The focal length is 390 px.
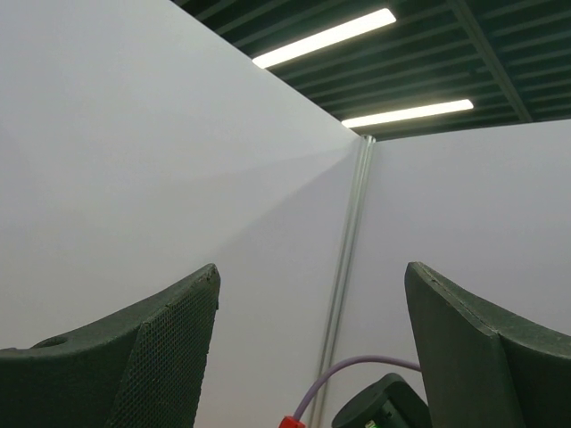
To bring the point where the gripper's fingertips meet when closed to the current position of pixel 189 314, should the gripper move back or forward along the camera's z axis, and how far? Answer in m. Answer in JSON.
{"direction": "back", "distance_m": 0.036}

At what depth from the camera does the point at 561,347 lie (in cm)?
6.4

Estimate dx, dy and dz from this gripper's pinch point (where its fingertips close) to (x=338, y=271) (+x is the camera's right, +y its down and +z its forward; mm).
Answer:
(130, 133, 867)

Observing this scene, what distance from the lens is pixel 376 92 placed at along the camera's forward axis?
2991 millimetres

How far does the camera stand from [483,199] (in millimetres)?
829

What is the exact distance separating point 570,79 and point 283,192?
7.647 ft

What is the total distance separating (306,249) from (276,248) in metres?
0.098

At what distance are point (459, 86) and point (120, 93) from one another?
256.8cm

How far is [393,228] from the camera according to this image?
961mm

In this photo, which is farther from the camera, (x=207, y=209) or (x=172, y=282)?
(x=207, y=209)

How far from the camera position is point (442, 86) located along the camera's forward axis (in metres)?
2.673

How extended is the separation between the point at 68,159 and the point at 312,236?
0.545 meters

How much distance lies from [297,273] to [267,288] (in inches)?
3.72

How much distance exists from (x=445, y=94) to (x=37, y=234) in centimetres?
280.6

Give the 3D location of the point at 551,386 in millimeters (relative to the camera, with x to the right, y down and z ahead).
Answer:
(42, 27, 57)

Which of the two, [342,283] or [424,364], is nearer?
[424,364]

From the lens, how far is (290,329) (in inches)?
35.61

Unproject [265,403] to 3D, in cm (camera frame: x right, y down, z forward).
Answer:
(-4.4, 42.2, 85.6)

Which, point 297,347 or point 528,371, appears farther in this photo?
point 297,347

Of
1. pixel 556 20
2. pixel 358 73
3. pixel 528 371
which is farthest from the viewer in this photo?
pixel 358 73

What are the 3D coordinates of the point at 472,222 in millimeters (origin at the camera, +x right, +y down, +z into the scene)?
(420, 19, 832)

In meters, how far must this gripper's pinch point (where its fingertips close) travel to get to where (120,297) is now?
0.583

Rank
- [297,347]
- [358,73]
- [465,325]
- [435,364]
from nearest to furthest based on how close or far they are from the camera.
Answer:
[465,325] < [435,364] < [297,347] < [358,73]

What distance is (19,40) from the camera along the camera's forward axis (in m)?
0.554

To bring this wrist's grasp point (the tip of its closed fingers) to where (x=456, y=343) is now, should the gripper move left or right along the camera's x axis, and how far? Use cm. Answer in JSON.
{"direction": "right", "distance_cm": 3.3}

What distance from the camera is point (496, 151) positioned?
2.748 ft

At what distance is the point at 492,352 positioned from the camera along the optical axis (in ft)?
0.248
